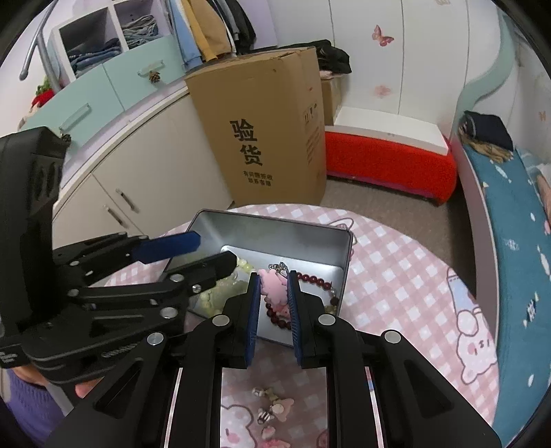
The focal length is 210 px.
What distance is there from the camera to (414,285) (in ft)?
0.59

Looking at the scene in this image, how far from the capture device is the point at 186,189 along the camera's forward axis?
2.950 feet

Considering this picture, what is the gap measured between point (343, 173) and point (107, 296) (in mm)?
1262

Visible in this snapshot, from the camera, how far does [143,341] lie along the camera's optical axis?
0.06 metres

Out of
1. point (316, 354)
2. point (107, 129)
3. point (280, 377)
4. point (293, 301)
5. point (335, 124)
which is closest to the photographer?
point (316, 354)

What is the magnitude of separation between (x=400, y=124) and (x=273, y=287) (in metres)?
1.26

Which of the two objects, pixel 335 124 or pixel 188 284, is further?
pixel 335 124

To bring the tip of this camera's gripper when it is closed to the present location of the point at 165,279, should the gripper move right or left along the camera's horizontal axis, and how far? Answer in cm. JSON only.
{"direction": "left", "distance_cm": 5.8}

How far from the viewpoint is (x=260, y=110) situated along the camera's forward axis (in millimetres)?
665

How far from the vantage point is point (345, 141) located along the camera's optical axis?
1.00 m

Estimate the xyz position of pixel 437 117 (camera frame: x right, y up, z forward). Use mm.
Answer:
(1030, 694, 877)

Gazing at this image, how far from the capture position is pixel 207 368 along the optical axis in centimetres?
5.1

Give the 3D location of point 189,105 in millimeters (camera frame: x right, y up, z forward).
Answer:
(-351, 529, 750)

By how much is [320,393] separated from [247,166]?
0.92 meters

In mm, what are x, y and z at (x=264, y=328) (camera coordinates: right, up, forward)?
(-7, -95, 189)

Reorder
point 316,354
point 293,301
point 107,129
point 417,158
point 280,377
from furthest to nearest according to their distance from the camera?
1. point 417,158
2. point 107,129
3. point 280,377
4. point 293,301
5. point 316,354

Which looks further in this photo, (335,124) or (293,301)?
(335,124)

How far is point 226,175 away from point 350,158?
67.7 cm

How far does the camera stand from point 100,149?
53.5cm

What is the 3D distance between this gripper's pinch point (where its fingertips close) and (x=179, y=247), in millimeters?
87

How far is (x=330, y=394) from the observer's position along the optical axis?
0.05 meters

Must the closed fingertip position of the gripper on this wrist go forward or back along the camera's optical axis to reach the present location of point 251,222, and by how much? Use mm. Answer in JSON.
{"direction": "forward", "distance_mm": 62}

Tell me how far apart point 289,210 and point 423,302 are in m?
0.19

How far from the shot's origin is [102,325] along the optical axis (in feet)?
0.20

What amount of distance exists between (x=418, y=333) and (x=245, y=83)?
76.2 cm

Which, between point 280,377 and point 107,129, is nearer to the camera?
point 280,377

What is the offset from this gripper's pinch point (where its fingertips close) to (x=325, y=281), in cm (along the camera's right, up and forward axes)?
(5.3, -1.5, 7.5)
